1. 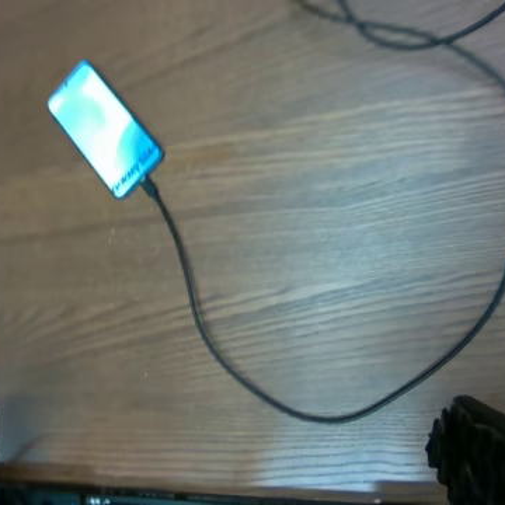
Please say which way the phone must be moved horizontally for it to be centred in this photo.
Right.

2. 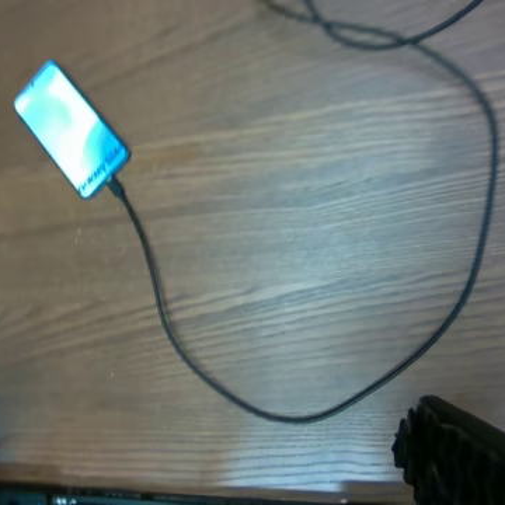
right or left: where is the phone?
Left.

